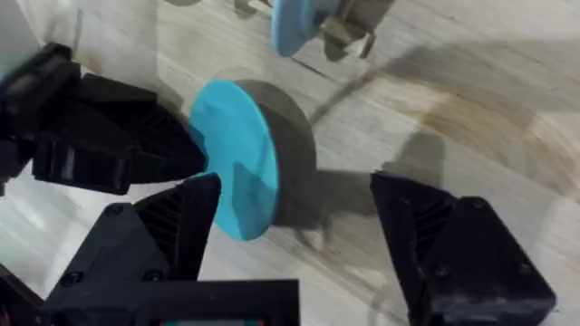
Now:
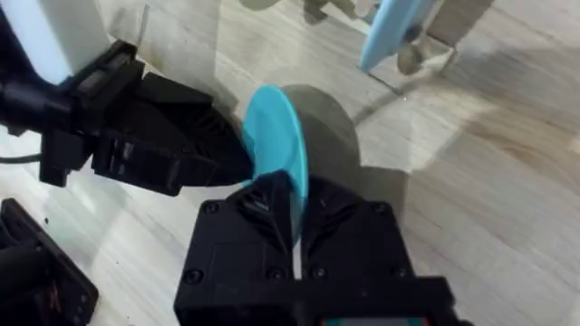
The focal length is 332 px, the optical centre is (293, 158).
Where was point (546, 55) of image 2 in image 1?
[450, 35]
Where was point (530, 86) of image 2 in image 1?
[440, 63]
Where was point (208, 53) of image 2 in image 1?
[149, 55]
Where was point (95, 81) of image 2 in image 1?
[25, 84]
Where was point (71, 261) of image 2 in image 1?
[20, 282]
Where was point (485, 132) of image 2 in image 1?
[407, 109]
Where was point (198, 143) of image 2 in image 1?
[139, 141]
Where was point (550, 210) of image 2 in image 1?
[468, 174]
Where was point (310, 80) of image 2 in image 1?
[247, 73]
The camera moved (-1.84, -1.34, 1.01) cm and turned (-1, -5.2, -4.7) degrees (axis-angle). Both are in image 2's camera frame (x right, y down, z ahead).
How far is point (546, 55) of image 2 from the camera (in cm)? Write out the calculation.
Match in image 1: (450, 35)
Lens distortion: small
With the camera's turn undone = (450, 35) rotated by (1, 5.2, 4.7) degrees = (500, 37)
Shift in x = 500 - 546 = -46 px
Pixels from centre = 500 - 293 = 207 px
Depth = (focal length * move right - pixels from centre * move ahead) / shift = (332 * (-1.84) - 207 * 1.01) / (-46) = (-610.88 - 209.07) / (-46) = -819.95 / (-46) = 17.8 cm
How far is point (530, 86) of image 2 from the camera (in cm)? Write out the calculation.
Match in image 1: (440, 63)
Lens distortion: small
With the camera's turn undone = (440, 63) rotated by (1, 5.2, 4.7) degrees = (487, 66)
Shift in x = 487 - 530 = -43 px
Pixels from centre = 487 - 293 = 194 px
Depth = (focal length * move right - pixels from centre * move ahead) / shift = (332 * (-1.84) - 194 * 1.01) / (-43) = (-610.88 - 195.94) / (-43) = -806.82 / (-43) = 18.8 cm
